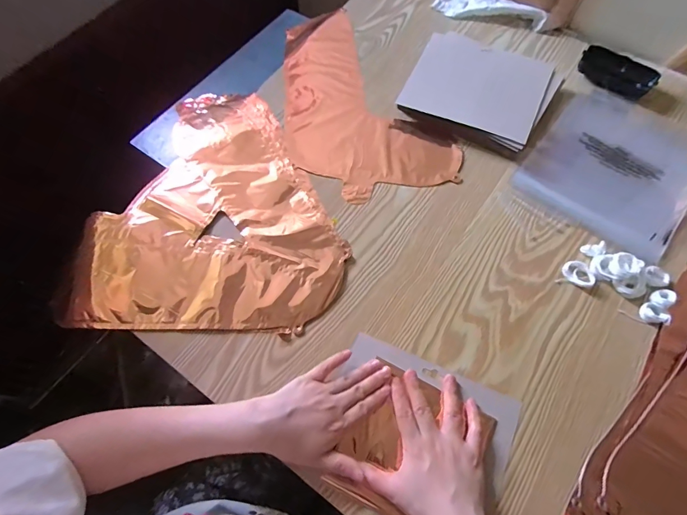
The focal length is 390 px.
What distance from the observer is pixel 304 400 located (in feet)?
1.283

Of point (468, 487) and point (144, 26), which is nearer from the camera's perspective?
point (468, 487)

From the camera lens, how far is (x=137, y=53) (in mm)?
982

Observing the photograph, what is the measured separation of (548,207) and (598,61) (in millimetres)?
287

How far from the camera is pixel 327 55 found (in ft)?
2.159

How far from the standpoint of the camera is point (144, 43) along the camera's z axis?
98.6 cm

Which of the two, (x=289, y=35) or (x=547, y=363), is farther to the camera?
(x=289, y=35)

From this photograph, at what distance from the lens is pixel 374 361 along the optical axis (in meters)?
0.440

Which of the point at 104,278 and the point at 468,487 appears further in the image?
the point at 104,278

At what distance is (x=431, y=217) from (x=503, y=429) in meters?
0.271

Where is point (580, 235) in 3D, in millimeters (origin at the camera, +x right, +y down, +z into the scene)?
(309, -29, 520)

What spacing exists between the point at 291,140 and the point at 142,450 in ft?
1.468

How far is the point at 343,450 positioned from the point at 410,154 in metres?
0.410

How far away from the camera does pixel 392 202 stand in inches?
21.53

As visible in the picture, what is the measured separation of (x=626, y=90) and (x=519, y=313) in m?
0.435

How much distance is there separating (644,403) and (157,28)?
48.61 inches

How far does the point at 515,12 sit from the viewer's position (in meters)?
0.705

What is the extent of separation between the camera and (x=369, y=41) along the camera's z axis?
0.697m

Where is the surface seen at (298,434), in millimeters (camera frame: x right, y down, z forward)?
(-45, 174, 372)

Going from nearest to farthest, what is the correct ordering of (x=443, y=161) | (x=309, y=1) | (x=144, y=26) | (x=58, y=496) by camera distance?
(x=58, y=496) → (x=443, y=161) → (x=144, y=26) → (x=309, y=1)

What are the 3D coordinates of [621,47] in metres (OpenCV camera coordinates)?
(0.462, -0.349, 0.679)

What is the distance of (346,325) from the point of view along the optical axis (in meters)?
0.468

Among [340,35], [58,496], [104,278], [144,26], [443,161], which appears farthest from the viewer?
[144,26]
